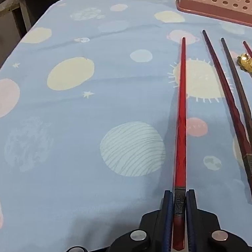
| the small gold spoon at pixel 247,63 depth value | 20.3 cm |
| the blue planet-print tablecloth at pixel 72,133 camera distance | 16.3 cm |
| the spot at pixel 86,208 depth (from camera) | 12.8 cm |
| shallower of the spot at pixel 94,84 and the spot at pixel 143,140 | the spot at pixel 143,140 |
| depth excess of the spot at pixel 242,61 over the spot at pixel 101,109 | 2.9 cm |
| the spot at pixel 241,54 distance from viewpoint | 22.6 cm |
